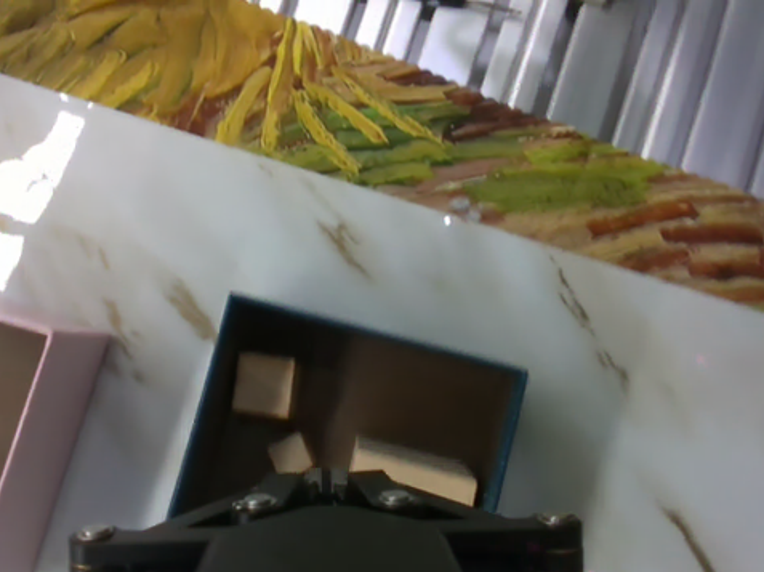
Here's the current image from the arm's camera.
Which of the two gets the smaller horizontal pixel coordinate, the small pale wooden cube at (x=265, y=377) or the pale wooden block at (x=439, y=475)? the small pale wooden cube
If the hand sits mid-frame, which side of it, left or right, has more room to spare because of the small pale wooden cube at (x=265, y=377)? right
If you scatter-plot the objects' pixel coordinates on matplotlib's default y-up axes without inverting them, which of the pale wooden block at (x=439, y=475) or the small pale wooden cube at (x=265, y=377) is plotted lower? the small pale wooden cube
